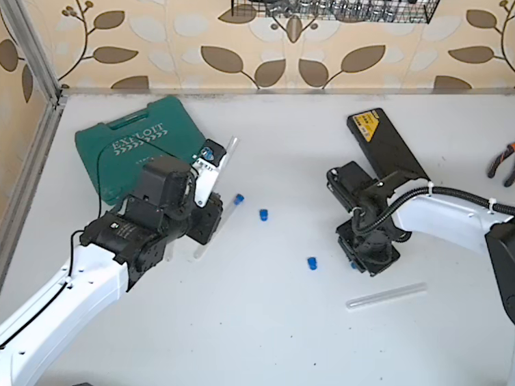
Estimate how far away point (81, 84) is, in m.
1.26
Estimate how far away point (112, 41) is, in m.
1.15
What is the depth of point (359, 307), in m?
0.90
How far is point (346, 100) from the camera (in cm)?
121.6
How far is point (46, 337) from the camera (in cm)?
46.2
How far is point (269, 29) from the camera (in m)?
1.13
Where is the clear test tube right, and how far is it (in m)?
(420, 285), 0.925 m
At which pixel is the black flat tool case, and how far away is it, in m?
(381, 145), 1.100 m
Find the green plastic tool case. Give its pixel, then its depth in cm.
(116, 156), 105.0 cm
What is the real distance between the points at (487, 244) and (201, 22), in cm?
78.8
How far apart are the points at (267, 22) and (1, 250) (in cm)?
73.4
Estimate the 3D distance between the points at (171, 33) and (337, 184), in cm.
56.2
